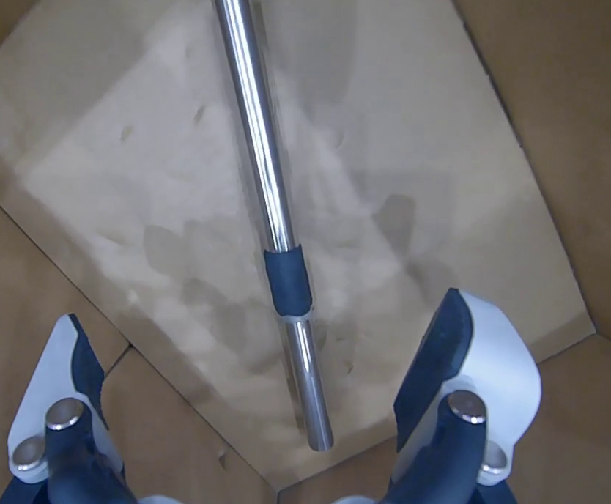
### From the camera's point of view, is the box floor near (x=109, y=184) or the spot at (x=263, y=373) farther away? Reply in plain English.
Of the spot at (x=263, y=373) and the box floor near (x=109, y=184), the more distant from the viewpoint is the spot at (x=263, y=373).

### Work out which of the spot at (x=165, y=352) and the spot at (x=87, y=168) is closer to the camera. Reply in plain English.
In this photo, of the spot at (x=165, y=352) and the spot at (x=87, y=168), the one closer to the camera is the spot at (x=87, y=168).

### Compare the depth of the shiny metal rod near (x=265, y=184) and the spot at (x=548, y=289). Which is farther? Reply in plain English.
Ranking the shiny metal rod near (x=265, y=184) and the spot at (x=548, y=289) by depth, the farther comes out as the spot at (x=548, y=289).

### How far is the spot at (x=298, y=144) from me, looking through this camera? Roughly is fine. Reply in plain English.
Looking through the camera, the spot at (x=298, y=144) is about 16 centimeters away.

